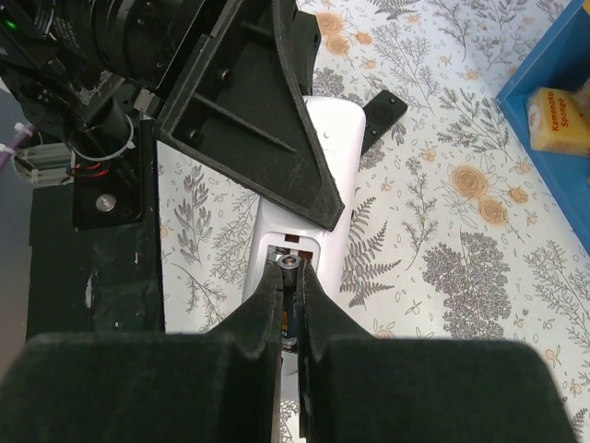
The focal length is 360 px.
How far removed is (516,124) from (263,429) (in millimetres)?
469

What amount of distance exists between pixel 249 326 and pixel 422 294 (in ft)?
0.98

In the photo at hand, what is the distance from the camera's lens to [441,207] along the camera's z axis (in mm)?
385

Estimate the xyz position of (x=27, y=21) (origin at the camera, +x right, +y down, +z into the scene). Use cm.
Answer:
(-15.5, -11.8, 20.8)

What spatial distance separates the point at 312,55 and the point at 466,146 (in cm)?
28.0

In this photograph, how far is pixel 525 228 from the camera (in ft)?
1.24

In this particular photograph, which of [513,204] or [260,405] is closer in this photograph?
[260,405]

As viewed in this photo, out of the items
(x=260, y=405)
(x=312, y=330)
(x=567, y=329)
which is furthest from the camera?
(x=567, y=329)

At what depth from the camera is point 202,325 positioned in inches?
13.03

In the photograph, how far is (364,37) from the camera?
473 millimetres

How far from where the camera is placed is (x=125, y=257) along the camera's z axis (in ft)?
1.16

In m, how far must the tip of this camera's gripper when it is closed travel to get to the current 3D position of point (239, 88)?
0.09

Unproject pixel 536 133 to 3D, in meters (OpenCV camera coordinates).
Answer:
(0.264, -0.101, 0.392)

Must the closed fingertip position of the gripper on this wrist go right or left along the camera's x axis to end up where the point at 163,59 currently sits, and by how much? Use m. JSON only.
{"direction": "left", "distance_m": 0.055}

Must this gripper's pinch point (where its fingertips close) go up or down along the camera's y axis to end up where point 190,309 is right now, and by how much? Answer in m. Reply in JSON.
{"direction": "down", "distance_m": 0.059}

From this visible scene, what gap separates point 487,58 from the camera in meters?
0.47

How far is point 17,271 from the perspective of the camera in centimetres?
34.4

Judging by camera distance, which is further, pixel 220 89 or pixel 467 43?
pixel 467 43

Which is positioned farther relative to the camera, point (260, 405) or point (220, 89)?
point (220, 89)

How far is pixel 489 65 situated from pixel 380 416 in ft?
1.78

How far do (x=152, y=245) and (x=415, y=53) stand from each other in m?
0.40

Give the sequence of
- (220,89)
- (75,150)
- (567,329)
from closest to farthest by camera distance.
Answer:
(220,89)
(567,329)
(75,150)

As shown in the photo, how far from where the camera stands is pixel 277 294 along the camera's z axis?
109mm

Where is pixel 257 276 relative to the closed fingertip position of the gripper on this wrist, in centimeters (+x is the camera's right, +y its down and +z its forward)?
(-1.6, 0.4, 1.5)

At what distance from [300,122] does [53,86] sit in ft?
0.72

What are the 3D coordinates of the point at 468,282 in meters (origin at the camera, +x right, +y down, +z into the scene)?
(0.171, 0.056, 0.355)

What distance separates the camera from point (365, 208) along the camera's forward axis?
381mm
